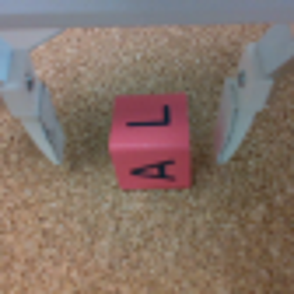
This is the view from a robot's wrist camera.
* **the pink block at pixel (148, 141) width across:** 3.6 cm
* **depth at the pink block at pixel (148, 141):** 17.0 cm
